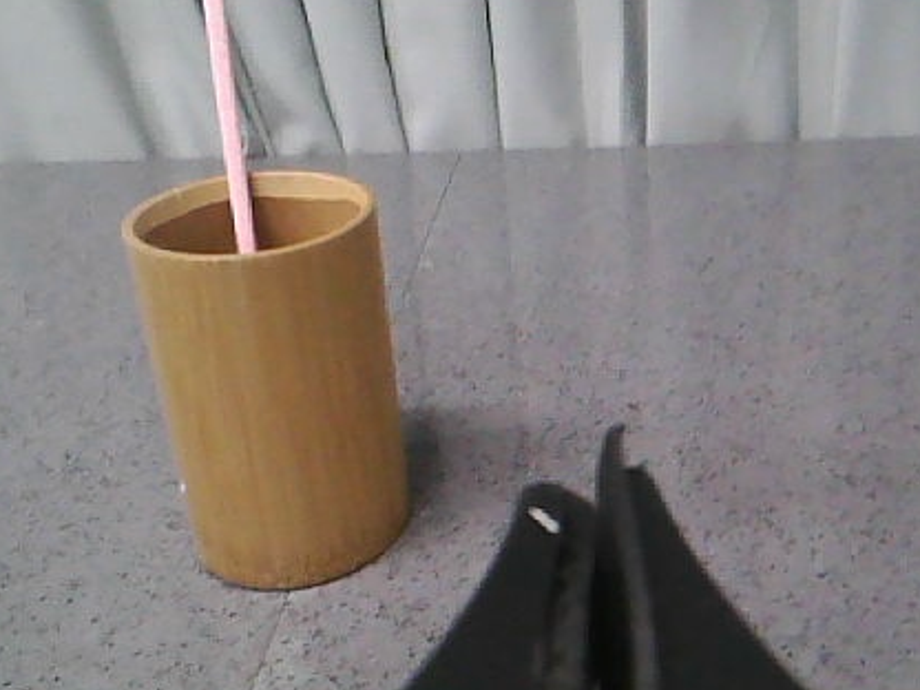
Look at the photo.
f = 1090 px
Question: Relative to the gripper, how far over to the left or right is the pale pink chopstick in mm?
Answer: 131 mm left

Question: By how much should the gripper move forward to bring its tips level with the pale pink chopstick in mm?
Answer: 296 mm

